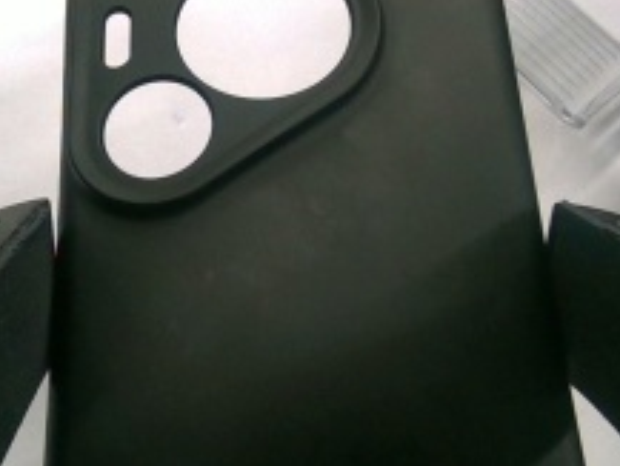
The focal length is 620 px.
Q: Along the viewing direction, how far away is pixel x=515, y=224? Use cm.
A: Along the camera's viewing axis, pixel x=515, y=224 is 9cm out.
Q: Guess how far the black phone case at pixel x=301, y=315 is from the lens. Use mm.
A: The camera is separated from the black phone case at pixel x=301, y=315 by 88mm.
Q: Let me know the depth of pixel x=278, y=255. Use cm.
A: The camera is separated from pixel x=278, y=255 by 9cm.
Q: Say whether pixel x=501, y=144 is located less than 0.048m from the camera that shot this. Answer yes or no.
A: no
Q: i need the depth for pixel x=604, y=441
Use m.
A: Seen from the camera, pixel x=604, y=441 lies at a depth of 0.22m.
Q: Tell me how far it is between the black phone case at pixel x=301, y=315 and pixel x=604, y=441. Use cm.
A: The straight-line distance between the black phone case at pixel x=301, y=315 and pixel x=604, y=441 is 18cm.
